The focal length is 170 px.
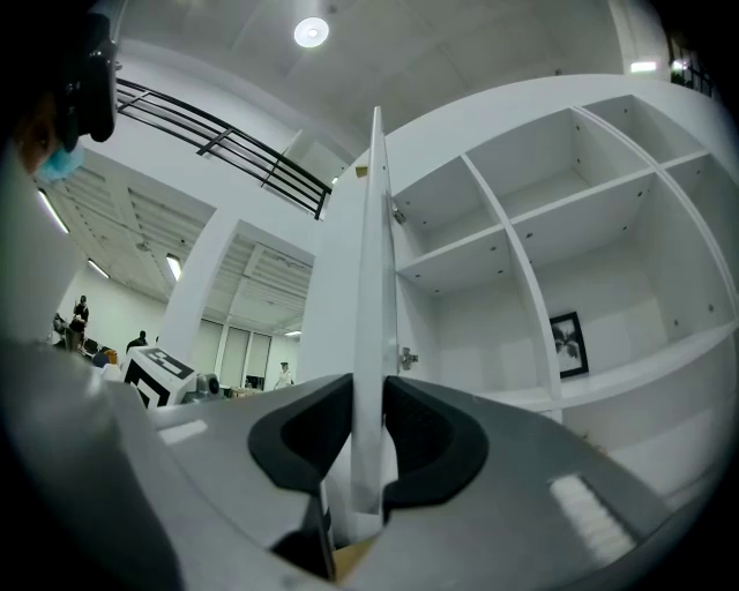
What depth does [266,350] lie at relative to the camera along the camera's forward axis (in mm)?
5580

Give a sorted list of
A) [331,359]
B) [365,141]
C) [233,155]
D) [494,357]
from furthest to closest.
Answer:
[365,141] > [233,155] > [331,359] > [494,357]

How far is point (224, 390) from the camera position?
13.218 ft

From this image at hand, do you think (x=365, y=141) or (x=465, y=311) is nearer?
(x=465, y=311)

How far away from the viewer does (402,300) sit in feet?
1.390

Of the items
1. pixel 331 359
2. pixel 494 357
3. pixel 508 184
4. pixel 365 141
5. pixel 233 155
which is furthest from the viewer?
pixel 365 141

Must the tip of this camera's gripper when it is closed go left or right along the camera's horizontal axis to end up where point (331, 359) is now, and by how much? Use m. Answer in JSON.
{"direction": "left", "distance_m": 0.222}

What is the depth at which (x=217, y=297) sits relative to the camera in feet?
9.534

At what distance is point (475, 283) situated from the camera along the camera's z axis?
479 millimetres

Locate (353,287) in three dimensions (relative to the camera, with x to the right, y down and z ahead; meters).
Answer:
(-0.105, -0.020, 1.007)

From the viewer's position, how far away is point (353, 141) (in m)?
2.809

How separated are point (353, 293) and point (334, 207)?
1.264m

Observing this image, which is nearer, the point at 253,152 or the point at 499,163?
the point at 499,163

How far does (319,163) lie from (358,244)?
10.222ft

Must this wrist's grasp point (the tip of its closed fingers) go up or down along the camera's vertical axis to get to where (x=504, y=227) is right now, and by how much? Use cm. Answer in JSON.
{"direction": "up", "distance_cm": 17.7}

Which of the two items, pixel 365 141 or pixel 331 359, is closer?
pixel 331 359

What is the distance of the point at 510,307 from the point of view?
1.333 ft

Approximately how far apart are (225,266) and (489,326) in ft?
9.283

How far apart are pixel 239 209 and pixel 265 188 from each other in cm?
69.6

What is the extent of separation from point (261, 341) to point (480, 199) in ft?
22.882

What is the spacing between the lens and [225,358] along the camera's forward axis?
4376 millimetres

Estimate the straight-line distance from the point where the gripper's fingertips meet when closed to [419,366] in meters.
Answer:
0.348

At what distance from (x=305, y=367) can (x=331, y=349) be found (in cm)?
35.5

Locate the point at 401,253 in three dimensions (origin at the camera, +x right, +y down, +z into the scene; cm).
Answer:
(8.6, -11.2, 49.8)

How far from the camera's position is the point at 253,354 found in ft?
17.048

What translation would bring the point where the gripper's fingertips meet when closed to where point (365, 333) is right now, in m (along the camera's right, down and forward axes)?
(0.003, -0.027, 0.001)

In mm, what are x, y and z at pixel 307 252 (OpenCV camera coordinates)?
(-616, -377, 1588)
